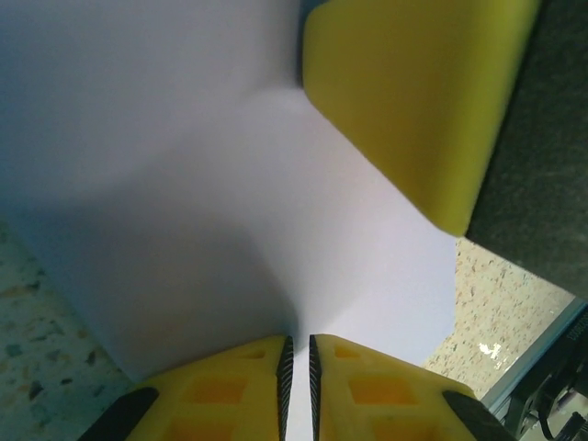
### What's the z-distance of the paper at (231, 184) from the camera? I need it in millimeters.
67

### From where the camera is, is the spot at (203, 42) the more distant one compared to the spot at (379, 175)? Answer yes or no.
no

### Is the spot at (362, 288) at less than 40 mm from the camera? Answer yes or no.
no

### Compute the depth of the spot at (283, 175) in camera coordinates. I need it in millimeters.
73

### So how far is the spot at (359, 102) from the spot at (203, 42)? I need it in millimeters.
26

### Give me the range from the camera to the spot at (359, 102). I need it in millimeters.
54

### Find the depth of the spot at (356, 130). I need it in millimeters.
57

